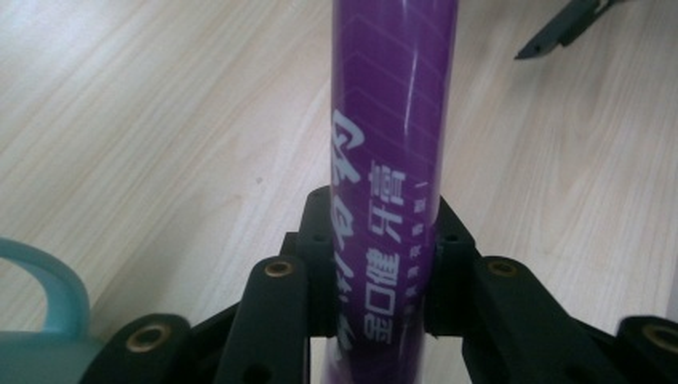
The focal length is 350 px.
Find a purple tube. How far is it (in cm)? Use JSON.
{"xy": [394, 36], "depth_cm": 5.8}
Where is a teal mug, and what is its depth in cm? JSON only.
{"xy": [53, 349], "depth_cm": 13.4}
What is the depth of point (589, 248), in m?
0.197
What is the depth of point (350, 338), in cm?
7.8
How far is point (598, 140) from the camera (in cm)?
21.9
